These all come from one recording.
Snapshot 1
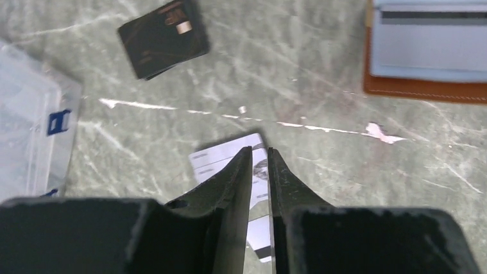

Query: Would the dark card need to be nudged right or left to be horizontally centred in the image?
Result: right
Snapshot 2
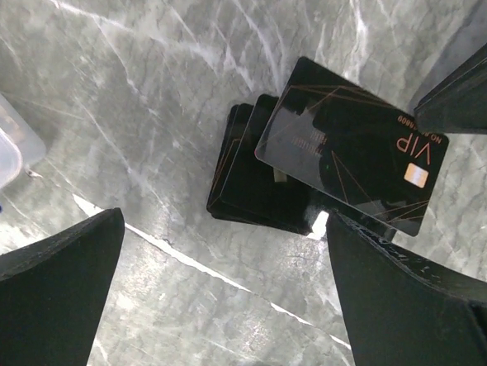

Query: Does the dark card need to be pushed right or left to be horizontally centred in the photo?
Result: left
